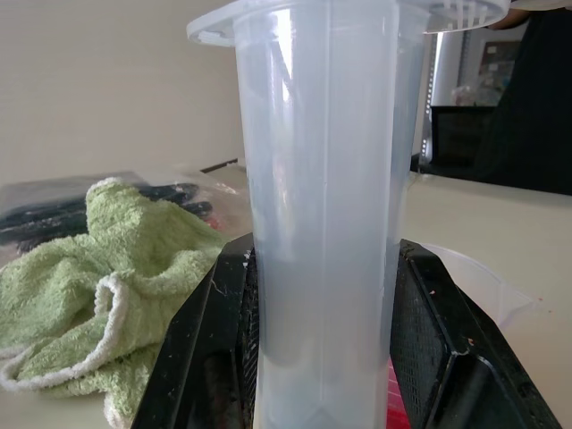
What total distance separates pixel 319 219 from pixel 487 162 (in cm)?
92.3

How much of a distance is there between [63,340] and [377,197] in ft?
0.840

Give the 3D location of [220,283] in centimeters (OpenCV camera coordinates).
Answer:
(-1.3, 1.3, 7.0)

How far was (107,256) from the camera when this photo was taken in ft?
0.982

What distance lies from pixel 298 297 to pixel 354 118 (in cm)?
3.8

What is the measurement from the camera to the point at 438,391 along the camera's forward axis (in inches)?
2.44

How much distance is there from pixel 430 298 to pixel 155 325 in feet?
0.759

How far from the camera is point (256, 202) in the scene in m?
0.075

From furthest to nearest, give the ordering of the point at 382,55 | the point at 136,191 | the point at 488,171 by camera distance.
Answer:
the point at 488,171 > the point at 136,191 > the point at 382,55

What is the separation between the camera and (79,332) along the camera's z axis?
0.239 m

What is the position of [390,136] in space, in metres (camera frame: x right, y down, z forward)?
(0.019, -0.015, 0.065)

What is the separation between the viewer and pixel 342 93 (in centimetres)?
6.2

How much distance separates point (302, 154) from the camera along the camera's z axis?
6.5 cm

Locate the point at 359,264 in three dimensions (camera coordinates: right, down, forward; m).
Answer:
(0.015, 0.009, 0.070)

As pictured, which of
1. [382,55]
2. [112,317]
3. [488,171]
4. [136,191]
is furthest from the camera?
[488,171]

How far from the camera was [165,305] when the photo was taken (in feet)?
0.875

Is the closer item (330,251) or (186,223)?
(330,251)

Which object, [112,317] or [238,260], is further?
[112,317]

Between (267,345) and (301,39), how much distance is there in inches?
2.57

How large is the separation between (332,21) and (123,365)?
243mm

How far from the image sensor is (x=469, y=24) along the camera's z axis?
0.071 meters

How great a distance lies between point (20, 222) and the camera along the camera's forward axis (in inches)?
13.16

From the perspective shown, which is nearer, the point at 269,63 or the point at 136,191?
the point at 269,63
